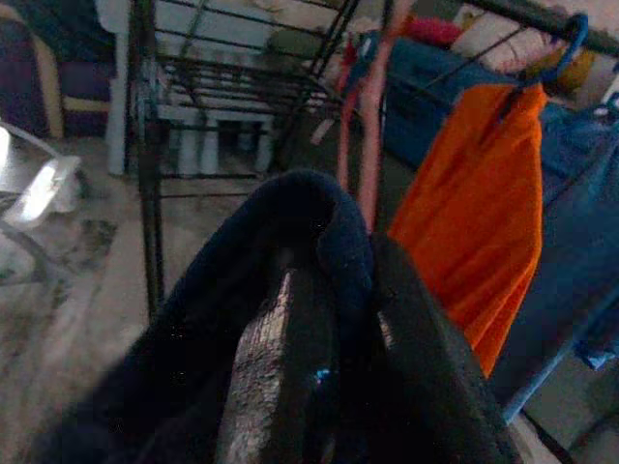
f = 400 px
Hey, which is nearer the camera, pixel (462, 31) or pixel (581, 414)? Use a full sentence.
Between pixel (462, 31) and pixel (581, 414), the one closer to the camera is pixel (581, 414).
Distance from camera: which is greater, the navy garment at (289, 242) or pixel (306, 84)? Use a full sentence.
Looking at the navy garment at (289, 242) and pixel (306, 84), the one further back is pixel (306, 84).
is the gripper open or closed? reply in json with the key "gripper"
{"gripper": "closed"}
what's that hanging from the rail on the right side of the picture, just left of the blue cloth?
it's a bright orange piece of cloth or clothing.
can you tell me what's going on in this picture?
a gripper is up against some dark navy fabric in a dim, cluttered room, with colourful clothes hanging on a rack and a black wire shelf behind.
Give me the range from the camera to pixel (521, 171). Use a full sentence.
The photo places pixel (521, 171) at a depth of 17.4 inches.
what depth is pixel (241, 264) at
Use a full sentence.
From the viewpoint of this photo, pixel (241, 264) is 3.9 inches away.
